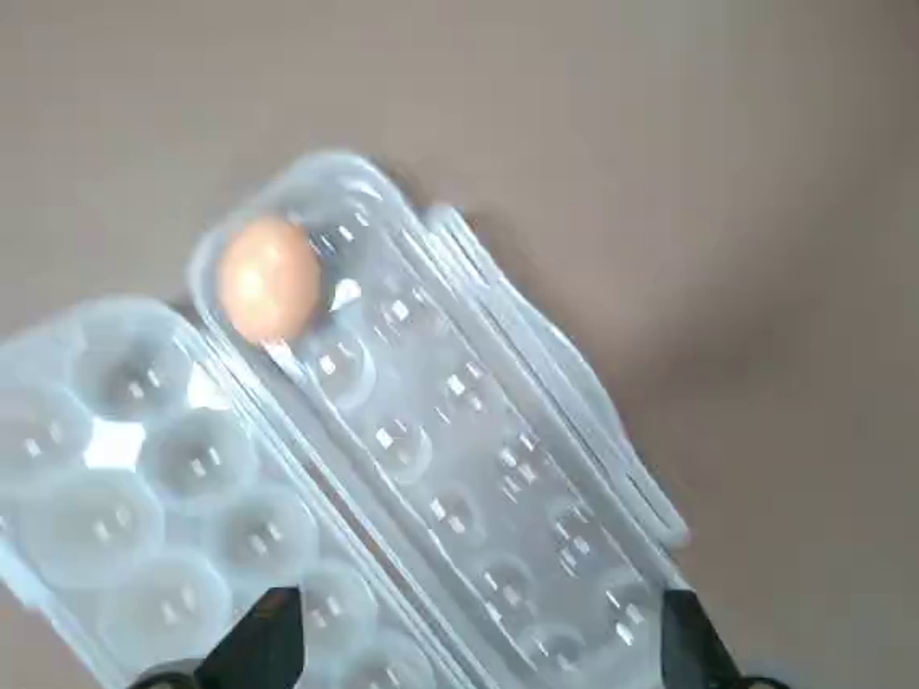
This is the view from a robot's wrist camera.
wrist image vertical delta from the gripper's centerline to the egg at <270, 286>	Up: 8.3 cm.
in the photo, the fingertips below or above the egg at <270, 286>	Below.
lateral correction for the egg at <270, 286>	Left.
